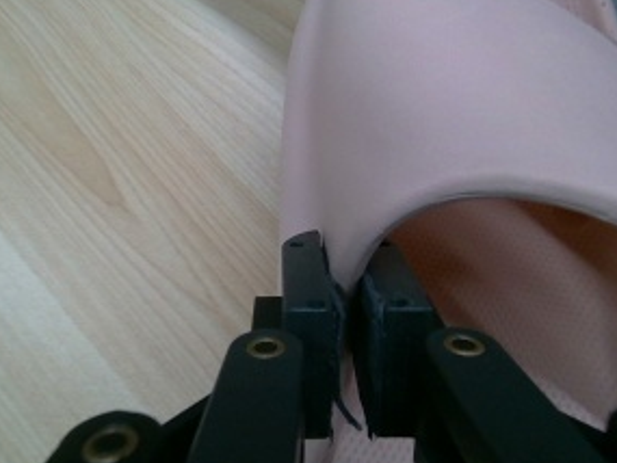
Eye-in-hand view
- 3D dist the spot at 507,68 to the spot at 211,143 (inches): 5.0
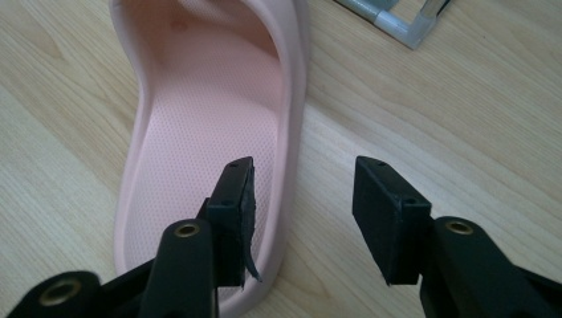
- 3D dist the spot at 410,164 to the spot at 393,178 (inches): 4.2
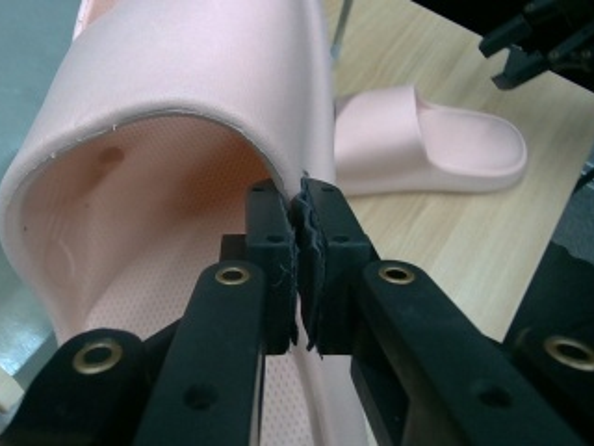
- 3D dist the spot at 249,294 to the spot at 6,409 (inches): 13.3
